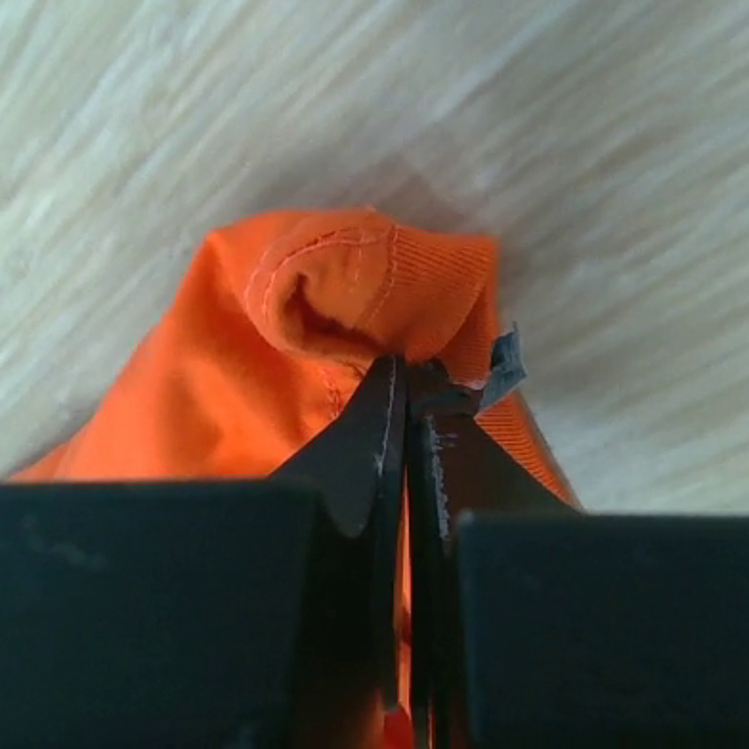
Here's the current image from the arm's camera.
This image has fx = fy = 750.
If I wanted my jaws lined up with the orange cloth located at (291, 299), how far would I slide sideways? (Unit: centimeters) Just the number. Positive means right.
-2.2
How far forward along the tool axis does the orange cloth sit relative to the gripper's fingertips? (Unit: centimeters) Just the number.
0.6
